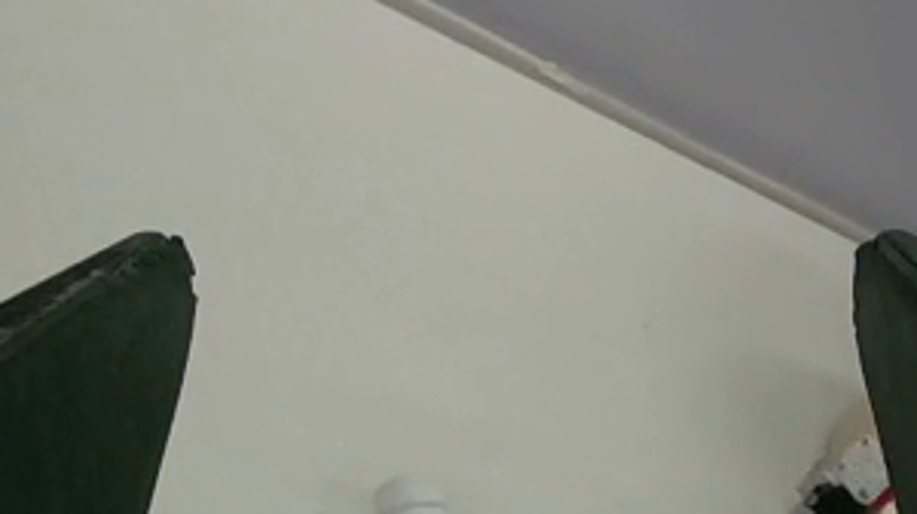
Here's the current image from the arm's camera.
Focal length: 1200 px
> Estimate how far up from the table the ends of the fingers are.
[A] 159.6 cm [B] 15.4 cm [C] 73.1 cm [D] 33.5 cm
D
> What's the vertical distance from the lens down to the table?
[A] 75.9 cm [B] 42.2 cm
B
